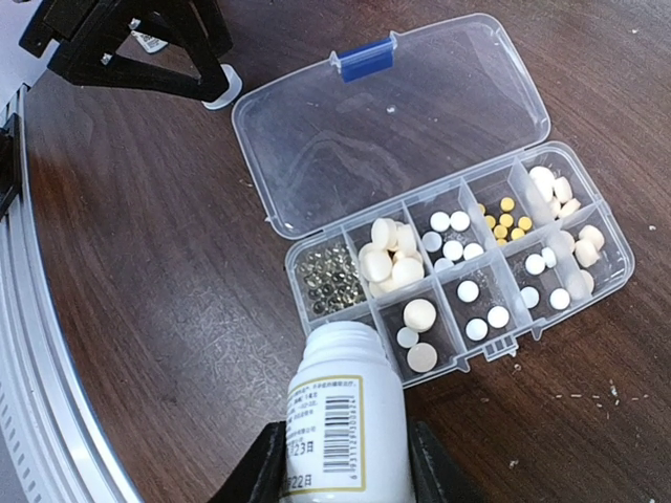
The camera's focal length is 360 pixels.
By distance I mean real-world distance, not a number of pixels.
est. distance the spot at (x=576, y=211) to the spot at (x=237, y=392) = 6.3 inches.
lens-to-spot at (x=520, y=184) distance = 5.2 inches.
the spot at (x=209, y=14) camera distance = 6.6 inches.
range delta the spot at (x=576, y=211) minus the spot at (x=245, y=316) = -1.2 inches.
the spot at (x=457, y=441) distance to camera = 4.5 inches.
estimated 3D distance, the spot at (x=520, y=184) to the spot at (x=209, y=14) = 7.6 inches.
